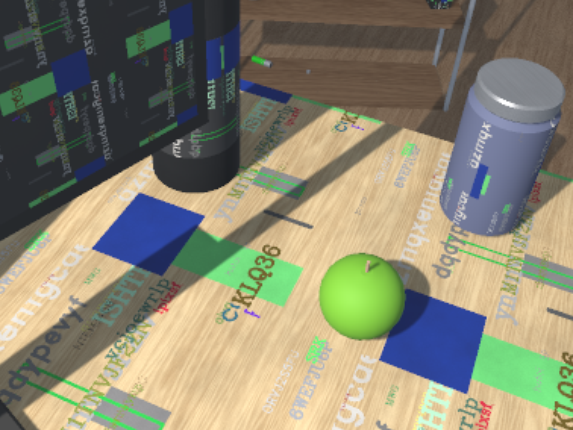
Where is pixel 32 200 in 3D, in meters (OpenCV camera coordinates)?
(-0.128, -0.008, 0.357)

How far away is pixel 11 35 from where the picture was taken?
0.965ft

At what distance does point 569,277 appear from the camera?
0.547 m

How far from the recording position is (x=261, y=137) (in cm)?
64.5

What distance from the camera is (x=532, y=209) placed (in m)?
0.596

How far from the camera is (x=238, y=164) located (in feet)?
1.998

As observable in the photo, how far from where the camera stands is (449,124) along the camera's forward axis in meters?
2.154

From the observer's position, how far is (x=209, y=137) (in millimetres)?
550

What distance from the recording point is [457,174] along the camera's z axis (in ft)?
1.787

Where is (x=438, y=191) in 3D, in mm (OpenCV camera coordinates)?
(133, -21, 606)

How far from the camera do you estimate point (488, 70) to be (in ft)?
1.642
